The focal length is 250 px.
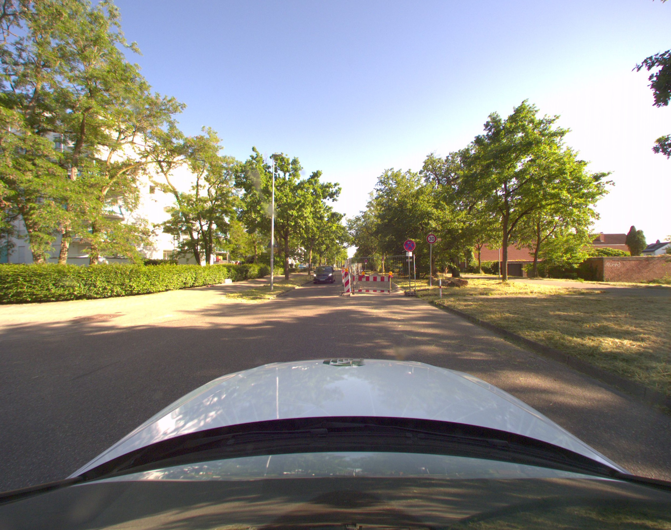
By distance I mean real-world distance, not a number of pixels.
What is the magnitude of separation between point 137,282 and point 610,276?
113 ft

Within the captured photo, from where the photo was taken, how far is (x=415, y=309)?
8.79 m

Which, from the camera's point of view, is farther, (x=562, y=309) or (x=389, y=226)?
(x=389, y=226)

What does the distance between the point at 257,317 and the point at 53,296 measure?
31.8 ft

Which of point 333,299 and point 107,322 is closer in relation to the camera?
point 107,322

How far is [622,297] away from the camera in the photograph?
9.92 m

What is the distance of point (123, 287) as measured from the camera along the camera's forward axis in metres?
12.1

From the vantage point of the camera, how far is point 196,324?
7223 millimetres

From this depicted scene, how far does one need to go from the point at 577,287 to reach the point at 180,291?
77.7 ft

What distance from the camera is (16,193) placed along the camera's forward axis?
1232cm

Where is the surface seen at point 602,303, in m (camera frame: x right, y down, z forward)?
(8.93, 1.34, 8.57)

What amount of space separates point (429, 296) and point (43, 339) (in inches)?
506

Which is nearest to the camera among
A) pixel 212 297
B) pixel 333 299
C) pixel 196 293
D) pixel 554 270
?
pixel 333 299

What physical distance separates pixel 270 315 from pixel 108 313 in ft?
18.9

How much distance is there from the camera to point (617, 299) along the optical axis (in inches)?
371

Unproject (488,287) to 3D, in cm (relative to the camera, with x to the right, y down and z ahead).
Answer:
(850, 135, 1439)

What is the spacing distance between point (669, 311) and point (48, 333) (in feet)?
54.9

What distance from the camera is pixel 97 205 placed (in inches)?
588

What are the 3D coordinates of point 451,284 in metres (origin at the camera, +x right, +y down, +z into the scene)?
(6.94, 1.27, 15.68)

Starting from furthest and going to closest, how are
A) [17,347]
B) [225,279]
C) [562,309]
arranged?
[225,279] > [562,309] > [17,347]

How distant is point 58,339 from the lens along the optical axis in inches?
230

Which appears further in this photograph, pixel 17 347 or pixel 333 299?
pixel 333 299

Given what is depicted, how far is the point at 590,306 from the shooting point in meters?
7.77
